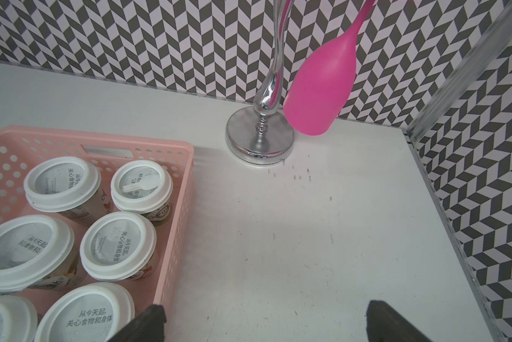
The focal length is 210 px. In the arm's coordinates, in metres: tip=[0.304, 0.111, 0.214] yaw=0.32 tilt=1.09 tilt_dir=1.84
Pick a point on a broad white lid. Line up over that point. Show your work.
Broad white lid: at (73, 334)
Going straight down, the gripper lands at: (237, 337)
Error right in the image ≈ -0.153 m
Error up in the image ≈ -0.003 m
Image right, in the arm's axes = (cos(yaw), sin(yaw)) = (cos(0.32), sin(0.32)) = (0.949, 0.315)
Image up, in the arm's axes = (-sin(yaw), cos(yaw)) = (-0.315, 0.949)
Move = error right × image right + error up × image up = -0.153 × (0.949, 0.315) + (-0.003) × (-0.315, 0.949) = (-0.144, -0.051) m
Goal = tip + move = (0.304, 0.111) + (-0.144, -0.051) = (0.160, 0.060) m
Distance to move = √((-0.144)² + (-0.051)²) = 0.153 m
Lined up already (within 0.02 m)? 0.153 ≥ 0.02, so no
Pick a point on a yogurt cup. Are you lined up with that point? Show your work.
Yogurt cup: at (62, 184)
Going straight down, the gripper lands at: (237, 337)
Error right in the image ≈ -0.229 m
Error up in the image ≈ 0.140 m
Image right, in the arm's axes = (cos(yaw), sin(yaw)) = (cos(0.32), sin(0.32)) = (0.949, 0.315)
Image up, in the arm's axes = (-sin(yaw), cos(yaw)) = (-0.315, 0.949)
Move = error right × image right + error up × image up = -0.229 × (0.949, 0.315) + 0.140 × (-0.315, 0.949) = (-0.261, 0.061) m
Goal = tip + move = (0.304, 0.111) + (-0.261, 0.061) = (0.043, 0.172) m
Distance to move = √((-0.261)² + 0.061²) = 0.268 m
Lined up (within 0.02 m)? 0.268 ≥ 0.02, so no
